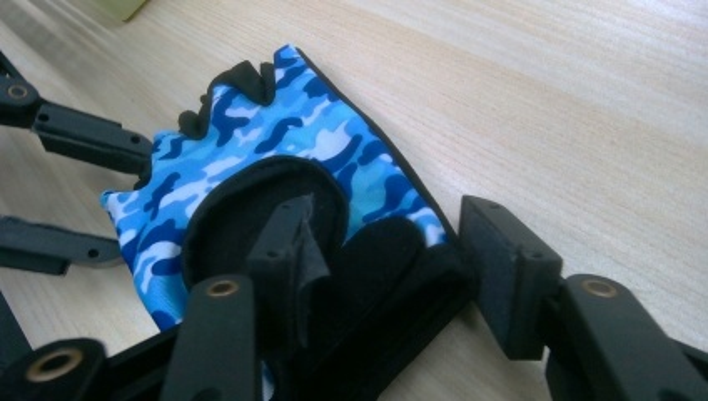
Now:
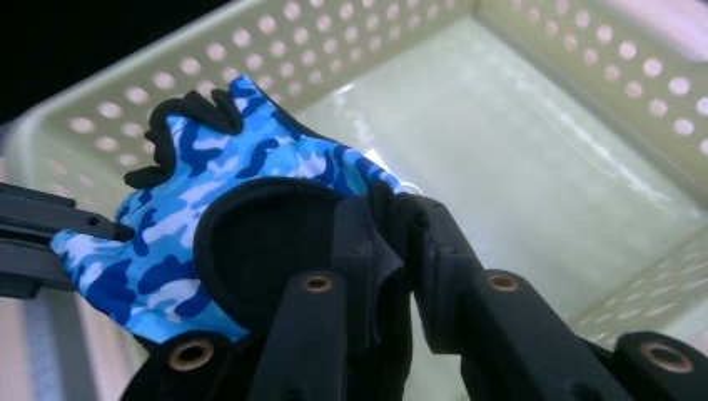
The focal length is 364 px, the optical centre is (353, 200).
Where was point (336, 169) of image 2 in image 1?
moved
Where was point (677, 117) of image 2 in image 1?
out of view
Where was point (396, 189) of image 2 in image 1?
moved
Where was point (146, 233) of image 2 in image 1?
moved
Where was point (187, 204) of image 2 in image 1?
moved
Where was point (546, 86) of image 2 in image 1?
out of view
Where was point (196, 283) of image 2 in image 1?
moved
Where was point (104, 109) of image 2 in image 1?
out of view
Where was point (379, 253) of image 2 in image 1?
on the gripper
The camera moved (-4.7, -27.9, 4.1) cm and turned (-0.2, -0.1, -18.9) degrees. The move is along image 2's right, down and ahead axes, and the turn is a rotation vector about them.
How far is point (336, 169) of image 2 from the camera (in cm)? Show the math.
In image 1: it moved, so can't triangulate
Estimated depth: about 9.7 cm
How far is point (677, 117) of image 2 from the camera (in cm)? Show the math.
In image 1: out of view, so can't triangulate
Estimated depth: about 18.1 cm
